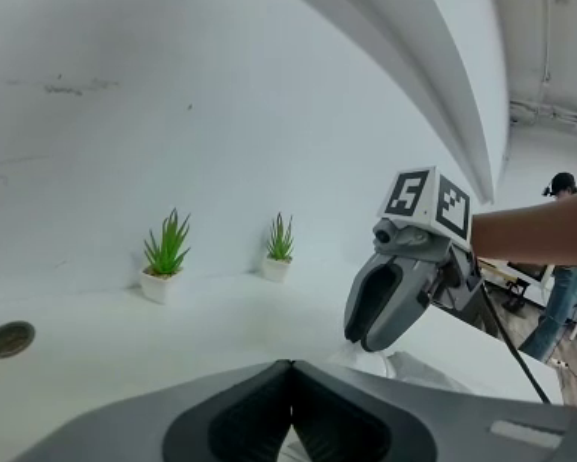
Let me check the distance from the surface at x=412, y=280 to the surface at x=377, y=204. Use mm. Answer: I'd say 571 mm.
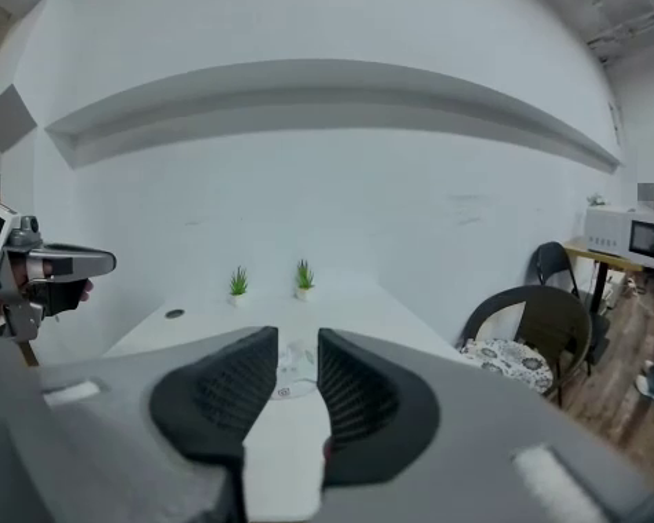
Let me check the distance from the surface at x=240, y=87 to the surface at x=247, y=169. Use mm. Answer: I'd say 284 mm.
